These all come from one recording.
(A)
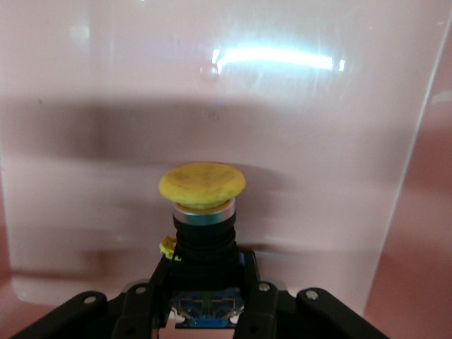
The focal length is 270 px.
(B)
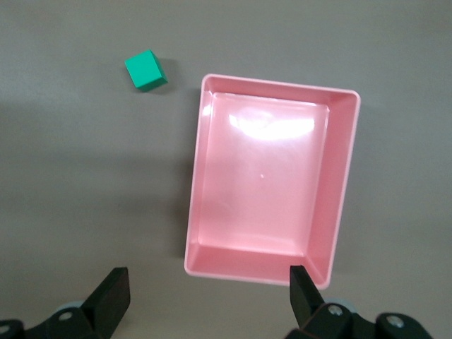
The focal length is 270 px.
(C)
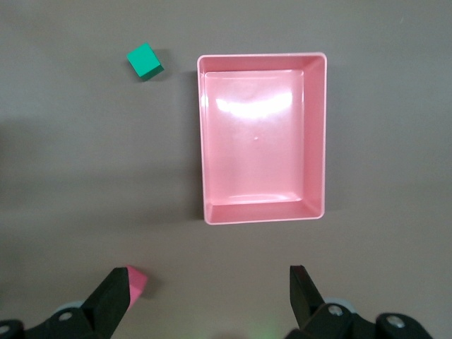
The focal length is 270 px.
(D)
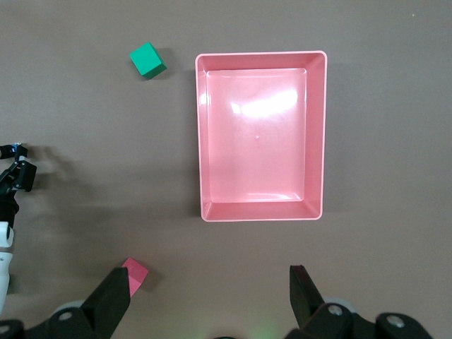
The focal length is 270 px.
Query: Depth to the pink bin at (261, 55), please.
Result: Around 50.3 centimetres
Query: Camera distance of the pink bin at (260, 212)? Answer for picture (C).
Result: Around 59.2 centimetres
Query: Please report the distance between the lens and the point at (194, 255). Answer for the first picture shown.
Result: Around 12.7 centimetres
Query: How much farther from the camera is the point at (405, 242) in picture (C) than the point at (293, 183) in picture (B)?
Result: 15.8 centimetres
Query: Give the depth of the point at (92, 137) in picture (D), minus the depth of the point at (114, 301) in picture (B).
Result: 49.1 centimetres
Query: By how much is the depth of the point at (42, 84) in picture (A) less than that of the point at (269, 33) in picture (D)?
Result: 43.9 centimetres
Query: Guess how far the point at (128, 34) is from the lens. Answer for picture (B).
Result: Around 48.8 centimetres
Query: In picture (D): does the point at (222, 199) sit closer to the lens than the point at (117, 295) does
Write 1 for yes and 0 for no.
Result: 0
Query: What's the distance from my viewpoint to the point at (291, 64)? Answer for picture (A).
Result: Around 13.2 centimetres
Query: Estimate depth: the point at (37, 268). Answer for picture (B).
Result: Around 55.2 centimetres
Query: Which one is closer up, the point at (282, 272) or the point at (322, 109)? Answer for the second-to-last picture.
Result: The point at (322, 109)
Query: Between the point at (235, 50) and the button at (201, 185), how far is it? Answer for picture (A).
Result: Around 6.7 centimetres
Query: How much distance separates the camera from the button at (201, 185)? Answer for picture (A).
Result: Around 12.4 centimetres
